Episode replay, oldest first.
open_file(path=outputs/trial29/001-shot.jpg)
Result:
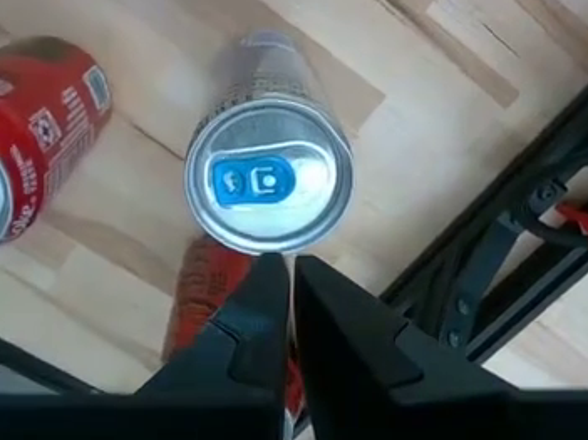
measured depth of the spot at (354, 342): 7.1 centimetres
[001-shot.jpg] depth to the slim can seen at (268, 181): 16.8 centimetres
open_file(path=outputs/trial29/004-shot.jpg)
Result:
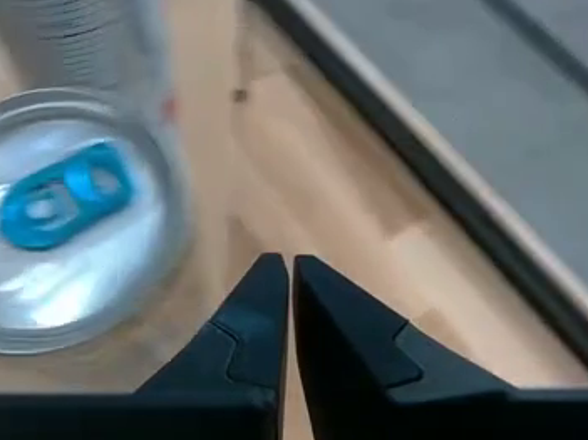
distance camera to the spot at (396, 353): 6.9 centimetres
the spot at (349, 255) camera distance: 39.4 centimetres
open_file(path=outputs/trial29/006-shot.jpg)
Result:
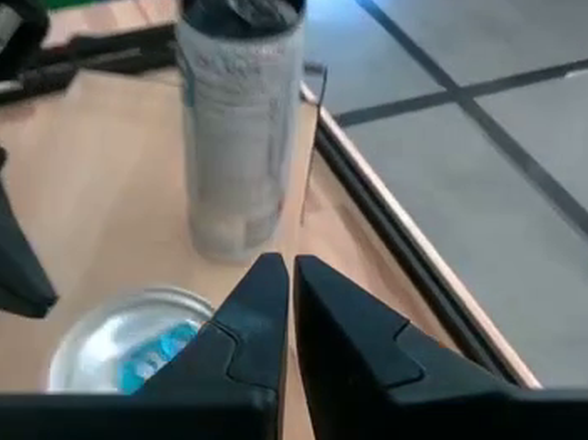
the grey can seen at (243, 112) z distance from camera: 23.0 centimetres
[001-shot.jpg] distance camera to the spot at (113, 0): 26.0 centimetres
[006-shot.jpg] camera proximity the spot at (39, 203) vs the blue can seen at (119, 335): The blue can seen at (119, 335)
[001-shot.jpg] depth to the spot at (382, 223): 33.1 centimetres
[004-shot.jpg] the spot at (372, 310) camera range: 8.1 centimetres
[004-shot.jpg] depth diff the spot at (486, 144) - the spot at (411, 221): 104.6 centimetres
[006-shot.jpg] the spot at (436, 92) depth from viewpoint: 212.2 centimetres
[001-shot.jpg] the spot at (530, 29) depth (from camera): 28.2 centimetres
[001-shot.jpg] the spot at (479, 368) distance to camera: 6.7 centimetres
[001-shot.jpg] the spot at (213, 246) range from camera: 29.7 centimetres
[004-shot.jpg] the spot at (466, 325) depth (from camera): 38.0 centimetres
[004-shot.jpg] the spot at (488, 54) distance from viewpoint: 158.2 centimetres
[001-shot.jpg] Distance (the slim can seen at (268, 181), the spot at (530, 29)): 19.2 centimetres
